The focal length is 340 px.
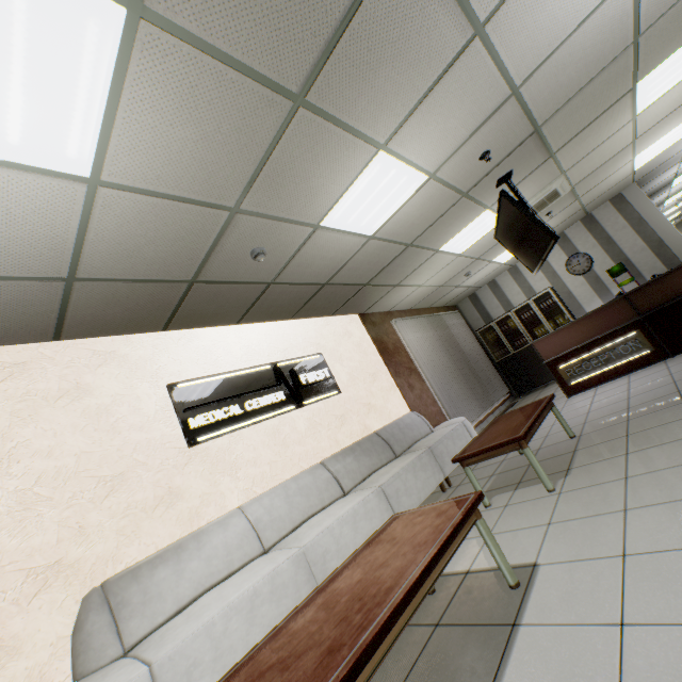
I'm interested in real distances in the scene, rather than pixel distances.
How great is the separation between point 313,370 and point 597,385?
16.3 ft

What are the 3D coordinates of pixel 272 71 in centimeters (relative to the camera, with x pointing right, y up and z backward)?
(-41, 161, -204)

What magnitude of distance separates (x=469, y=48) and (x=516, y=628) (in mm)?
3726

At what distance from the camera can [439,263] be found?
6.57m

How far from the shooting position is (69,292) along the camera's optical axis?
286 cm

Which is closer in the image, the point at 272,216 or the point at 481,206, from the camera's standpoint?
the point at 272,216

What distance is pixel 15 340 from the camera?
305 cm

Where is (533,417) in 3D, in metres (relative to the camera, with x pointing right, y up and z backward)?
(1.98, -0.78, -3.50)

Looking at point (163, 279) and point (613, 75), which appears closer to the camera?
point (163, 279)

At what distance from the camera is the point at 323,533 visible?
122 inches

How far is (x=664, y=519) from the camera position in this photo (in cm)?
195

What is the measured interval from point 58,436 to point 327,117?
3.46m

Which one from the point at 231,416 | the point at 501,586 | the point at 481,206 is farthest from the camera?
the point at 481,206

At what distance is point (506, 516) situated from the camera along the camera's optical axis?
2977mm

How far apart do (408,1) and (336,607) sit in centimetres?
337

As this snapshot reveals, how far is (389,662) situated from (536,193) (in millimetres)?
6431

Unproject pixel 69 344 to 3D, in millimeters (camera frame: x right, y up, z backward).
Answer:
(-2704, -37, -3400)

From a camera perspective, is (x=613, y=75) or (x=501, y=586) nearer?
(x=501, y=586)

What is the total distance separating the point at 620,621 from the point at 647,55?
5.26m

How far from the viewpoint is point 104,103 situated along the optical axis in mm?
1795

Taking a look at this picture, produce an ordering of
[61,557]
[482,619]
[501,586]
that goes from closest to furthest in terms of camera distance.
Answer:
[482,619]
[501,586]
[61,557]

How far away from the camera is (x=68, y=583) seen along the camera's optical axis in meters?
2.57

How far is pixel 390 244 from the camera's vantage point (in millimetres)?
4844
